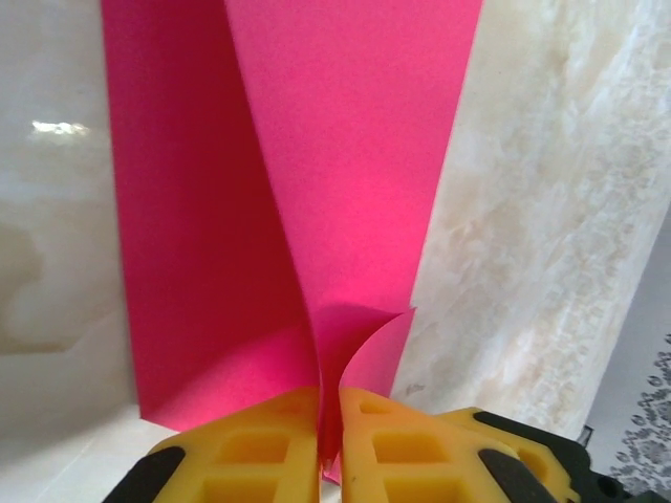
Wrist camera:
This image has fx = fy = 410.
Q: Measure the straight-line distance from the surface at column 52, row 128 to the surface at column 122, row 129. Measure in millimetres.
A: 10
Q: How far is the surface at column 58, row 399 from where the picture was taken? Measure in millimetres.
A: 79
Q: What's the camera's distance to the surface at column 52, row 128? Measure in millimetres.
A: 65
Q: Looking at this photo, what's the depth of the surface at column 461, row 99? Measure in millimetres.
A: 136
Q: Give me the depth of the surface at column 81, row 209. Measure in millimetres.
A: 72
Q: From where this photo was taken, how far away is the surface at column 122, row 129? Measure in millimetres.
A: 71
